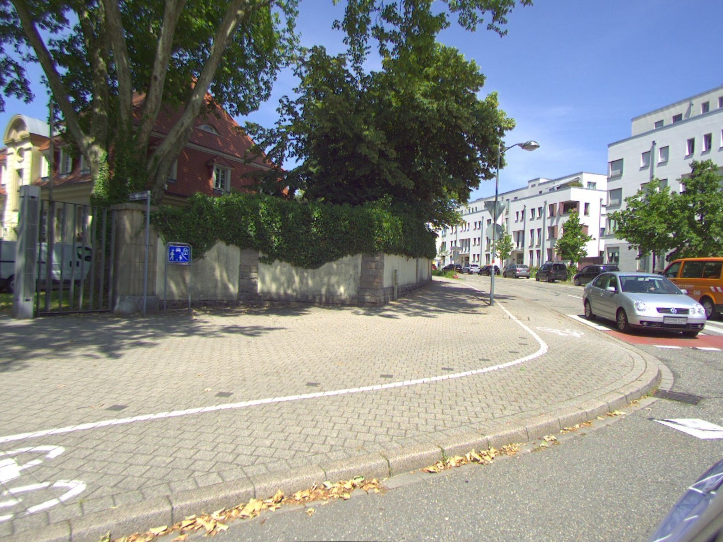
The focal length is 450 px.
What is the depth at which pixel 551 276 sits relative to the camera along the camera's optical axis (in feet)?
136

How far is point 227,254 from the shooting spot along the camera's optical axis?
546 inches

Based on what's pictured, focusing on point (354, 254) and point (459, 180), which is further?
point (459, 180)

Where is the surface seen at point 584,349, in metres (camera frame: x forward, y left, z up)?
(8.09, -3.92, -1.32)

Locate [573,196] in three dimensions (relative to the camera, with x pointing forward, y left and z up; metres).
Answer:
(56.95, -26.28, 8.95)

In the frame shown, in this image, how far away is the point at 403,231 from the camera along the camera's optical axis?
16.3m

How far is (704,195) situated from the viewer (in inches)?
875

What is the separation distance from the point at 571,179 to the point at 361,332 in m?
60.4

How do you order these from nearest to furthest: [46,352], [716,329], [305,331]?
[46,352], [305,331], [716,329]

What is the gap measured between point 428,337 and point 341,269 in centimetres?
625

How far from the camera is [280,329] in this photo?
9.47 meters

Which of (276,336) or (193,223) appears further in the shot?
(193,223)

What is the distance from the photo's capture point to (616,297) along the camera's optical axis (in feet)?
38.7

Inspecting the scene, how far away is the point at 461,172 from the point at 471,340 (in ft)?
41.9

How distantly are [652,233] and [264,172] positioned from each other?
23151 mm

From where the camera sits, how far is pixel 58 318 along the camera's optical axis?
33.7 feet

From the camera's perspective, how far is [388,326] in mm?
10369

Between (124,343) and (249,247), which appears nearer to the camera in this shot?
(124,343)

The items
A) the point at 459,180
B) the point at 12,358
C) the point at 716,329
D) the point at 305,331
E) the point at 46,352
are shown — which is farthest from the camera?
the point at 459,180

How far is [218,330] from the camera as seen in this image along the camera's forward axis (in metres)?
9.20

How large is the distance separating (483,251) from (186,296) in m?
70.9

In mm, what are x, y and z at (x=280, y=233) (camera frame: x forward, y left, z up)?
(14200, 2589, 1143)

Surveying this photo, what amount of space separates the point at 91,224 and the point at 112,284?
10.6ft
